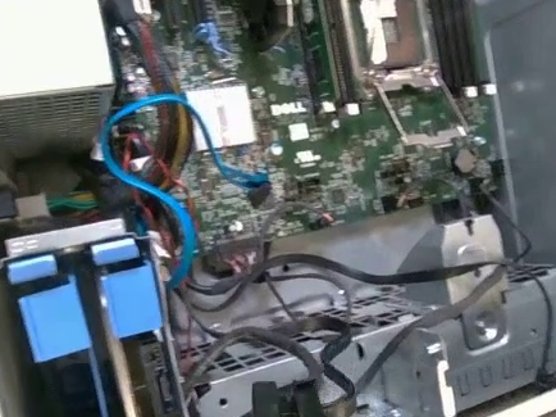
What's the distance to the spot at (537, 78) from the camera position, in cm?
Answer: The camera is 42.2 cm from the spot at (537, 78).
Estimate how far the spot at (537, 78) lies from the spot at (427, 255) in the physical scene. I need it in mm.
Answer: About 187 mm.
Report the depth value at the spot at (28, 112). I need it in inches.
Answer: 8.0 in, roughly.
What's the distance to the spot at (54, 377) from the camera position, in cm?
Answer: The camera is 31.5 cm from the spot at (54, 377).
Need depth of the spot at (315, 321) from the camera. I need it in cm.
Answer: 33.6 cm, roughly.
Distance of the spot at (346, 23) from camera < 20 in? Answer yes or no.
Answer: yes
